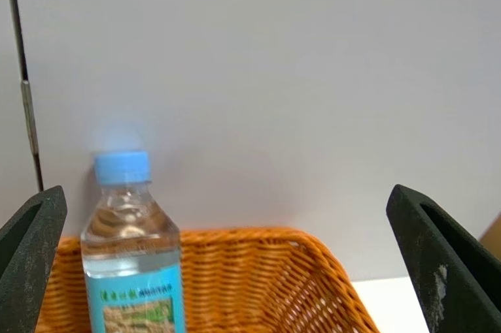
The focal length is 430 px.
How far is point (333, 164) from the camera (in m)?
0.33
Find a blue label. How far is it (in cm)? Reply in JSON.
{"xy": [137, 315], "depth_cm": 24.6}
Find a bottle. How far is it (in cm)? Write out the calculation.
Location: (131, 233)
Endpoints: (88, 298), (181, 291)
Span in the image = sqrt((181 - 88)**2 + (298 - 291)**2) = 93 px
Real span ~ 5.4 cm
Depth = focal length * real span / span in the image = 430 * 5.4 / 93 = 25.0 cm
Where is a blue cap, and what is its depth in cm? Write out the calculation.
Location: (122, 166)
Endpoints: (95, 169), (149, 166)
Span in the image = sqrt((149 - 95)**2 + (169 - 166)**2) = 54 px
Real span ~ 3.3 cm
Depth = focal length * real span / span in the image = 430 * 3.3 / 54 = 26.3 cm
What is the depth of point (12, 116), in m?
0.25
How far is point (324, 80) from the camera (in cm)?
27.7
